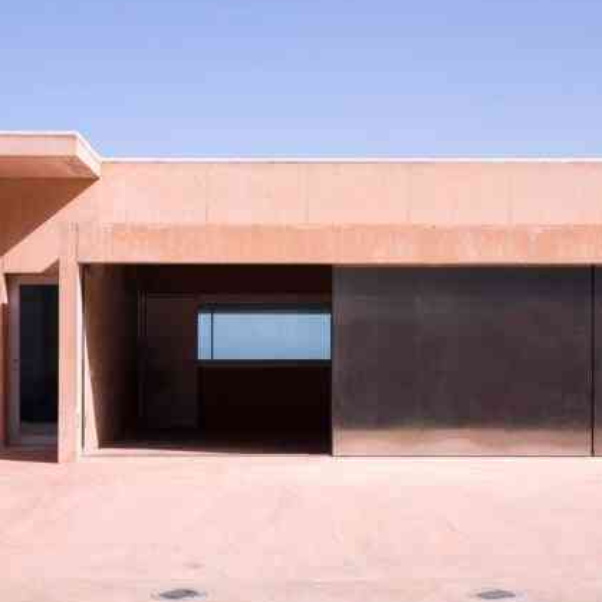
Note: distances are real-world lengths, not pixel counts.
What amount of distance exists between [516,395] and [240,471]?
3869mm

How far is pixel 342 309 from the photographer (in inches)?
585

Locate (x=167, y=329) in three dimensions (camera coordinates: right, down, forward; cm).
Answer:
(-237, 51, 1973)

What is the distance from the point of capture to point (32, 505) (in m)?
11.5

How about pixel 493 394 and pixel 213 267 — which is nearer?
pixel 493 394

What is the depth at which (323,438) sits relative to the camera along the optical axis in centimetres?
1737

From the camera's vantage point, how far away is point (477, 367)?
14777 millimetres

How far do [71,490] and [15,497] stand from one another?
69cm

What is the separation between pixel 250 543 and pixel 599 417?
695cm

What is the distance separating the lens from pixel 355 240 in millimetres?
14570

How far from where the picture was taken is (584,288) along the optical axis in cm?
1481

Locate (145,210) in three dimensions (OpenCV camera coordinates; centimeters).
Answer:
(-223, -130, 1591)

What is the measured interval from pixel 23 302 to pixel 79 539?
7.73 m

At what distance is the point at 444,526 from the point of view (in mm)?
10166

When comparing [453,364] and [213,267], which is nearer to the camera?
[453,364]

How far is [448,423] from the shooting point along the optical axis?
14.8 meters

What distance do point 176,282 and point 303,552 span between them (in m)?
10.9

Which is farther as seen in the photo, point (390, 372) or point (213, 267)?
point (213, 267)

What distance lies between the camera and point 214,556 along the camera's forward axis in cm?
893

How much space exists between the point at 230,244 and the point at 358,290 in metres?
1.84

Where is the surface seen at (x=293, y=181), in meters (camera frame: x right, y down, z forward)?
(-0.10, -1.71, 15.77)
